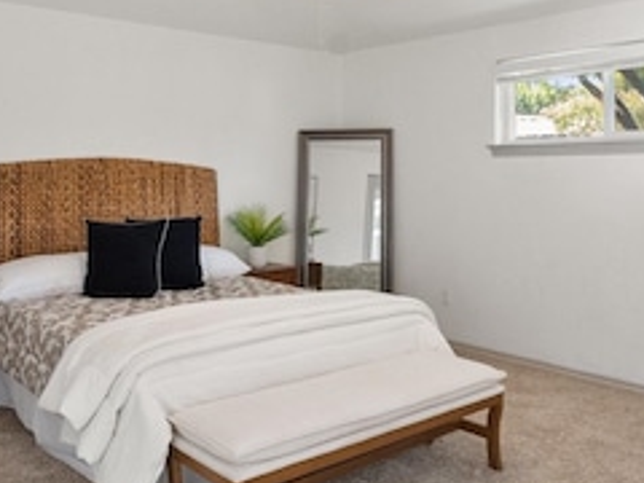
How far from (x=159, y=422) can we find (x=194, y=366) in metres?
0.29

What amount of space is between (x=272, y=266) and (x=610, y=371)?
2.31m

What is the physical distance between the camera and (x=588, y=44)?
14.3 feet

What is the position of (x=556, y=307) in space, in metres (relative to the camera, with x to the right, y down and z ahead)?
(1.51, 0.41, 4.67)

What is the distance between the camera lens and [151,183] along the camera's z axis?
4851mm

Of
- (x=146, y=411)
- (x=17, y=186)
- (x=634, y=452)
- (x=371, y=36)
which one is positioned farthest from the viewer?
(x=371, y=36)

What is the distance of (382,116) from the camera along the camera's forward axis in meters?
5.65

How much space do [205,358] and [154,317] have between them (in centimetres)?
41

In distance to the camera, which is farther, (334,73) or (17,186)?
(334,73)

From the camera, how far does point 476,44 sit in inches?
196

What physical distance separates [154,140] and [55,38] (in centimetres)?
91

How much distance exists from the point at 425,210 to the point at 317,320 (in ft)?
7.94

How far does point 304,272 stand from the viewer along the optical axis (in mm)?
5771

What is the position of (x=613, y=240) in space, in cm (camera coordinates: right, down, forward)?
(176, -2, 436)

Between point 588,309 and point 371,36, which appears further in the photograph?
point 371,36

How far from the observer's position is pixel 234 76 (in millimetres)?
5290

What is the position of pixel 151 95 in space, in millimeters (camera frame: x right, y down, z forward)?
(-1161, -1008, 4865)

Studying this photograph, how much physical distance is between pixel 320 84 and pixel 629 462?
12.1ft

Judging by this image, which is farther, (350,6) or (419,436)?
(350,6)

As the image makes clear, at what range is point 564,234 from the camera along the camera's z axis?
459cm

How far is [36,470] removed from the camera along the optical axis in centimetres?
316

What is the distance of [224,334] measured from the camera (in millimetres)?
2925

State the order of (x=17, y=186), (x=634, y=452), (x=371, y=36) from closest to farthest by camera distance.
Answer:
(x=634, y=452) < (x=17, y=186) < (x=371, y=36)
